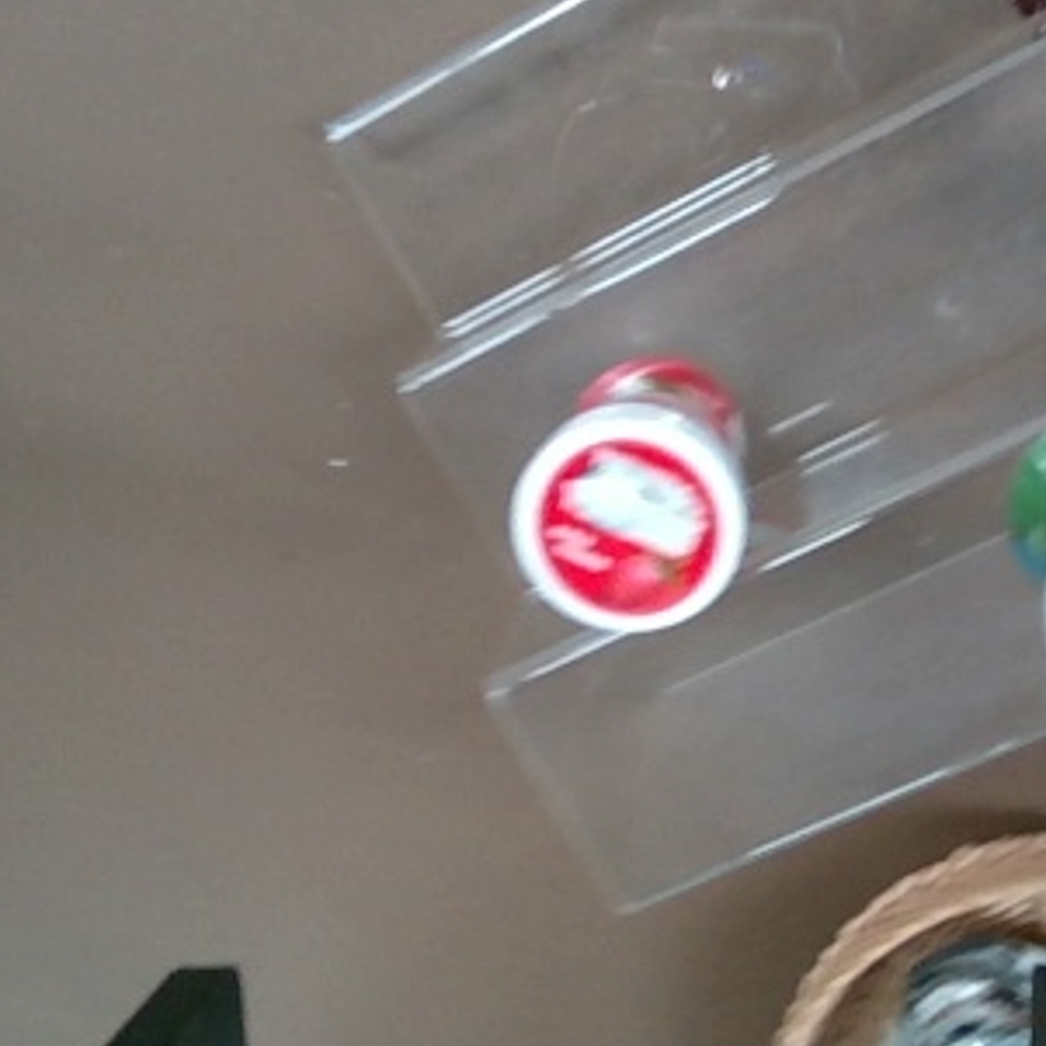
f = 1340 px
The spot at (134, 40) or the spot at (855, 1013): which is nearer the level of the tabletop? the spot at (134, 40)
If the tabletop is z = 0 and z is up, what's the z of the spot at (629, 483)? 17.1 cm
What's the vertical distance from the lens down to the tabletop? 47.7 cm
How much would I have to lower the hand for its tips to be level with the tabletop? 34.5 cm
